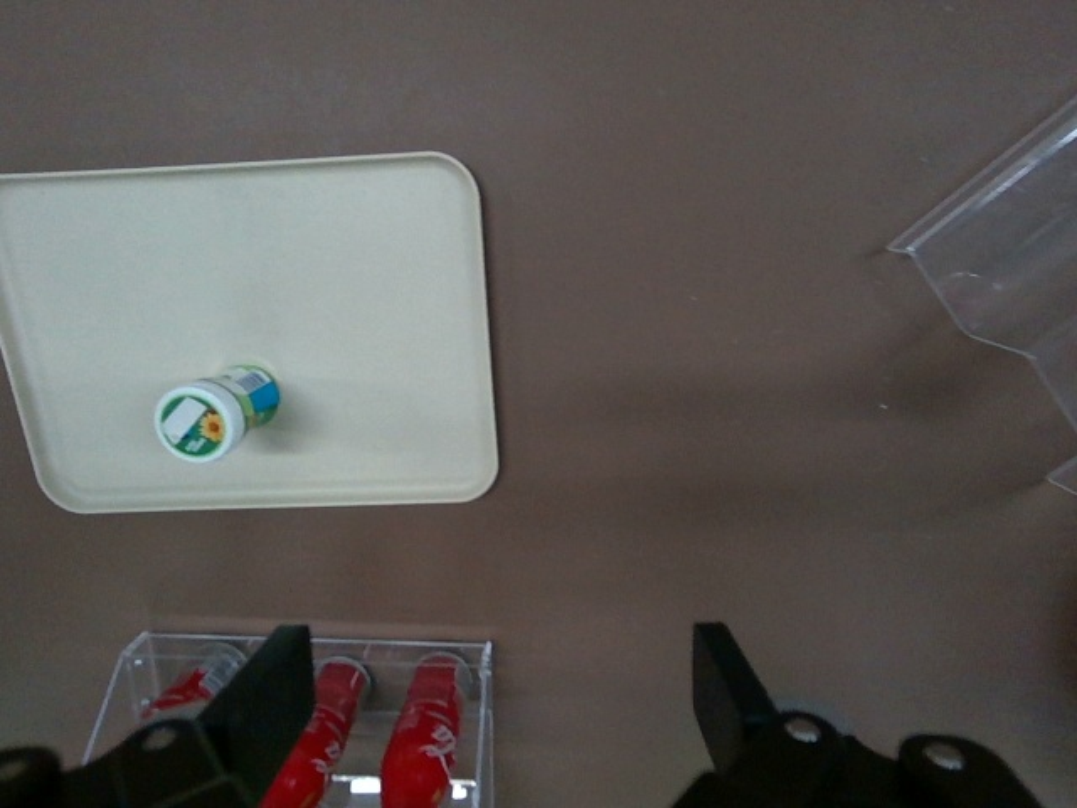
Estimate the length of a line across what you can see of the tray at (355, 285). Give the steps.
Real size ≈ 27.4 cm
Edge pixels: (237, 164), (255, 507)
Size in the image = √((255 − 237)² + (507 − 164)²) = 343 px
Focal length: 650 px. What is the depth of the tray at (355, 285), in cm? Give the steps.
Distance = focal length × real size ÷ size in the image = 650 × 27.4 ÷ 343 = 51.9 cm
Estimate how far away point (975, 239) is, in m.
0.475
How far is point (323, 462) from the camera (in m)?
0.535
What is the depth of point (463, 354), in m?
0.507
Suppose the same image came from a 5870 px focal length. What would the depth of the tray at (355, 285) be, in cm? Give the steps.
Distance = focal length × real size ÷ size in the image = 5870 × 27.4 ÷ 343 = 468.9 cm
